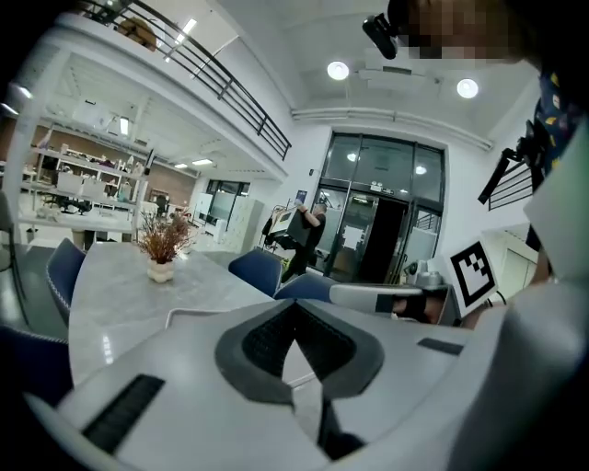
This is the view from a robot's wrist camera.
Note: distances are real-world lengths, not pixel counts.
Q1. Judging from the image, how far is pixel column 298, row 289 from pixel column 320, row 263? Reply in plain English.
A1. Taking depth into account, pixel column 298, row 289 and pixel column 320, row 263 are 3.06 metres apart.

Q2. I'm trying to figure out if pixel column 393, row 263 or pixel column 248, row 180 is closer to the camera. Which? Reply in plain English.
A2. Of pixel column 248, row 180 and pixel column 393, row 263, the one nearer the lens is pixel column 393, row 263.

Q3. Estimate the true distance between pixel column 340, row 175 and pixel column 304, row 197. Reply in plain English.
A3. Measured point to point, pixel column 340, row 175 and pixel column 304, row 197 are 1.24 metres apart.

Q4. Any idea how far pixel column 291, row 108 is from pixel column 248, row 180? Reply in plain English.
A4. The 3D distance between pixel column 291, row 108 and pixel column 248, row 180 comes to 2.84 metres.

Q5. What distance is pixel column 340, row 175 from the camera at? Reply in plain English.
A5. The estimated depth of pixel column 340, row 175 from the camera is 3.65 metres.

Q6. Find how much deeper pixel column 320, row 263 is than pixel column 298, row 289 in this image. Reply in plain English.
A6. How much farther pixel column 320, row 263 is than pixel column 298, row 289 from the camera: 2.94 metres.

